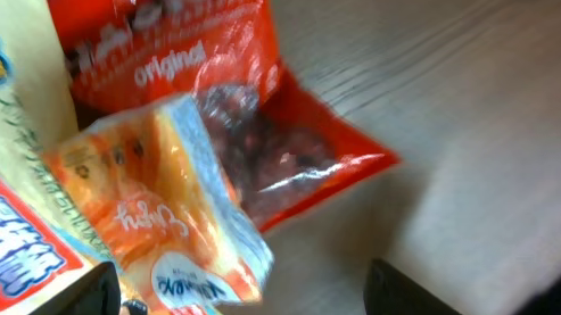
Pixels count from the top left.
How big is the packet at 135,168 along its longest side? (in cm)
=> about 7.4 centimetres
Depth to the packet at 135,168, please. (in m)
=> about 0.113 metres
